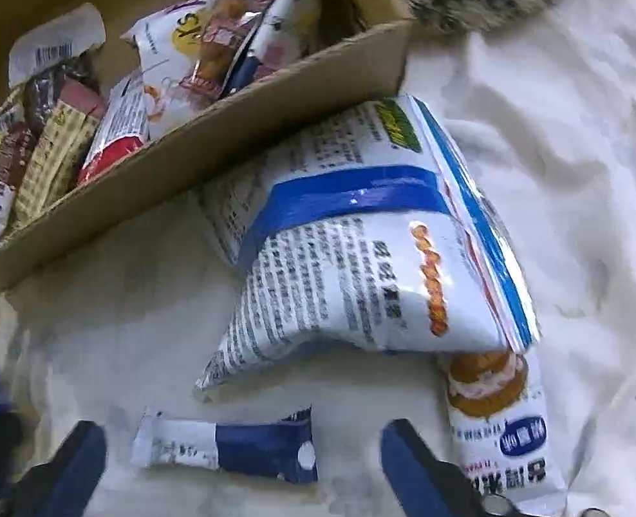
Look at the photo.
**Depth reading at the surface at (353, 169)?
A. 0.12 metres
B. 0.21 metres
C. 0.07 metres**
A

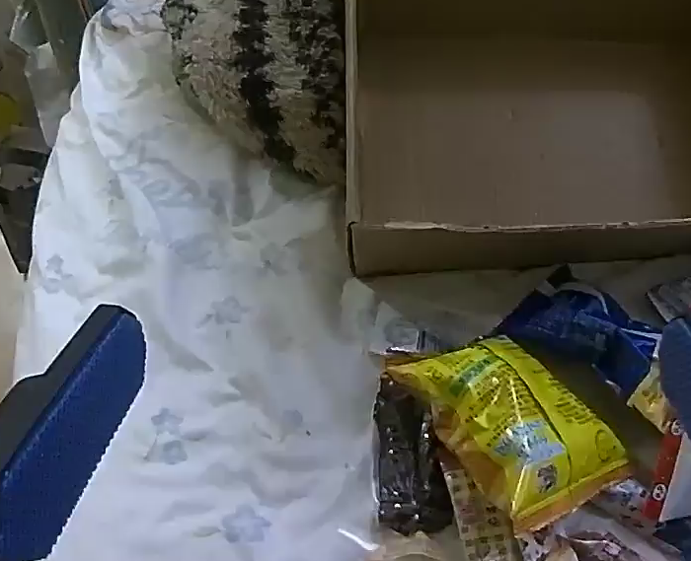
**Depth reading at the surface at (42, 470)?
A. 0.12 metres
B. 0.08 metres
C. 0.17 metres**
B

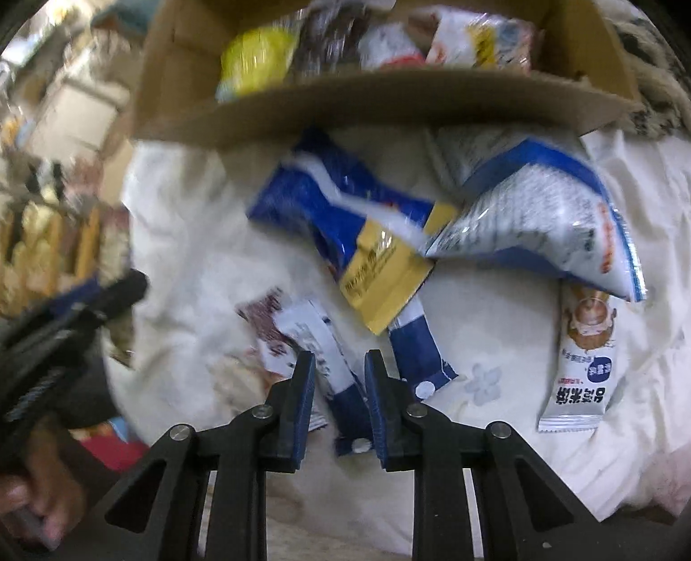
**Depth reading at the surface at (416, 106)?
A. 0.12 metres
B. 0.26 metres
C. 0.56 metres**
A

